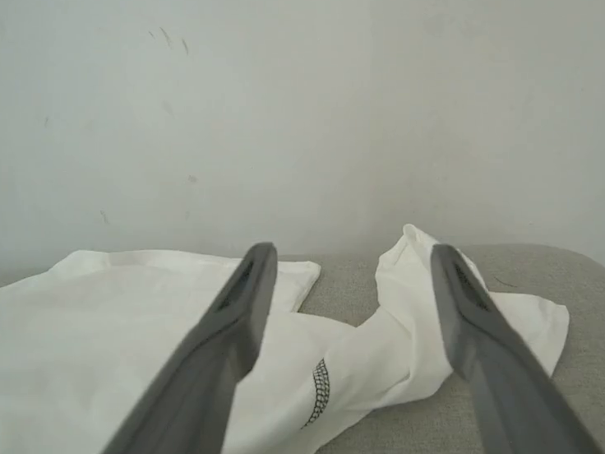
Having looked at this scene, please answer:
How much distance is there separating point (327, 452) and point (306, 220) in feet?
1.092

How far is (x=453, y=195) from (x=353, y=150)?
0.140 metres

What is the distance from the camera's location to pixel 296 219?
0.522 meters

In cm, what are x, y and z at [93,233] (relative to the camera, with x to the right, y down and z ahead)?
(-26.9, 0.7, 55.8)

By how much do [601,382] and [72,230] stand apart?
0.589 m

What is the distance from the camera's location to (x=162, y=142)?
485mm

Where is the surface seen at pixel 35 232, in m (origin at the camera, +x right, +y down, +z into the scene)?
(-0.344, 0.006, 0.566)

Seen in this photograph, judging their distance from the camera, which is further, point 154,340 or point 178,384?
point 154,340

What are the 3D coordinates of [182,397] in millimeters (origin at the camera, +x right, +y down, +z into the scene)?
(-19, 28, 71)

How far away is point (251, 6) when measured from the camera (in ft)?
1.318

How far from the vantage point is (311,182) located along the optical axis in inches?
19.48

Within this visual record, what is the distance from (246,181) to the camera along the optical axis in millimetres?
502

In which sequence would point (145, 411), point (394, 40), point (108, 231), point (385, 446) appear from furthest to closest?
point (108, 231), point (394, 40), point (385, 446), point (145, 411)

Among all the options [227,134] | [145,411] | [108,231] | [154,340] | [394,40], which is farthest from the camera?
[108,231]

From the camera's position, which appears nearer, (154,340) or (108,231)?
(154,340)

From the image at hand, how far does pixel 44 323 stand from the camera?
1.087 ft

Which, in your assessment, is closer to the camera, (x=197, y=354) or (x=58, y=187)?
(x=197, y=354)

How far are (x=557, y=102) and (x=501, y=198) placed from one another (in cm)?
13.0

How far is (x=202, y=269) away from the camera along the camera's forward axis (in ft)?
1.271

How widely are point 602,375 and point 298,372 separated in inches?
7.69

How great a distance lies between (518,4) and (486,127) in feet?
0.432

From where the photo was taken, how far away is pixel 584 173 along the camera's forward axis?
45.7cm

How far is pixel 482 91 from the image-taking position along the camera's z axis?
16.58 inches
